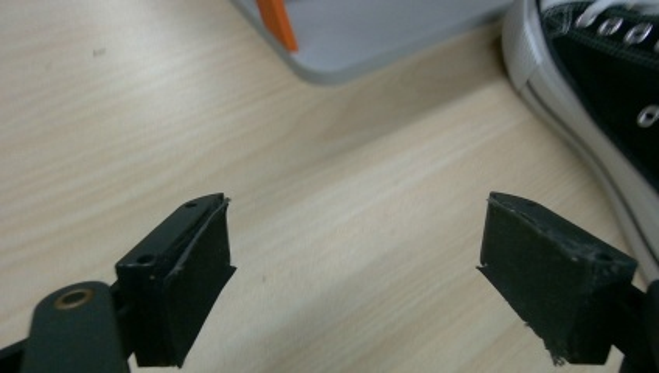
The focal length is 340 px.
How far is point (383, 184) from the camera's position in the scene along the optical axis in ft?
0.615

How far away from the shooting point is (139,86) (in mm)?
223

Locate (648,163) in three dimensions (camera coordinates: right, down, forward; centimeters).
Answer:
(14.5, -1.0, 15.2)

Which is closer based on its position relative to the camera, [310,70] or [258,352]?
[258,352]

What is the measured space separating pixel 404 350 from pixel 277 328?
55mm

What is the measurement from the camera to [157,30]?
259 millimetres

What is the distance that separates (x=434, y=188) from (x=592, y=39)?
0.118 meters

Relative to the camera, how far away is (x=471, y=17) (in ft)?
0.899

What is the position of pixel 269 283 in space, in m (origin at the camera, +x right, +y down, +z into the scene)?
(-0.028, 0.044, 0.155)

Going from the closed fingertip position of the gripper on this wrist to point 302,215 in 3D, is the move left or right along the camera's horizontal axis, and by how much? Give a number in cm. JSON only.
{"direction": "left", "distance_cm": 2.4}

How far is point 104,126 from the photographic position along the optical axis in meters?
0.203

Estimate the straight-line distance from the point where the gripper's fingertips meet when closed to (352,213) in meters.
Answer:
0.063

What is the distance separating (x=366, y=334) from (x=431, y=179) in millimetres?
92

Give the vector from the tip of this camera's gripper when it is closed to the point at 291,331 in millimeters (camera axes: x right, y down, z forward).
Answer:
(-26, 55, 30)

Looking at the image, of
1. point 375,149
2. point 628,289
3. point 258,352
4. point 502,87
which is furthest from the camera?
point 502,87

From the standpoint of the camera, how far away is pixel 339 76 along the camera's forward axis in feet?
0.755

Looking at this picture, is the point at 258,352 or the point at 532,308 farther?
the point at 258,352

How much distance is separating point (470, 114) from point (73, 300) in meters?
0.222

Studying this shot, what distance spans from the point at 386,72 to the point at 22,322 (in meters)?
0.240

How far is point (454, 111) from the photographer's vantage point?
222mm

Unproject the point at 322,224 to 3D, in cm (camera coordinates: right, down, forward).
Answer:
(-0.4, 1.9, 17.3)

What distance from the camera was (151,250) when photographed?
0.067m

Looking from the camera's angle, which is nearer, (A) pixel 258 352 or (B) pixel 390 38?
(A) pixel 258 352

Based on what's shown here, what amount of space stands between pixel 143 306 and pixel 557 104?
0.224 metres

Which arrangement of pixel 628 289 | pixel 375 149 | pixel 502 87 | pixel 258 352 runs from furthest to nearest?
pixel 502 87
pixel 375 149
pixel 258 352
pixel 628 289

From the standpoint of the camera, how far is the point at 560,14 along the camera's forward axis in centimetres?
20.5

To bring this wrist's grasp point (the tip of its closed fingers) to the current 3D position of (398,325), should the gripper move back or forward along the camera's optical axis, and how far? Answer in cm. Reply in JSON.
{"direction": "forward", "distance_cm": 3.3}
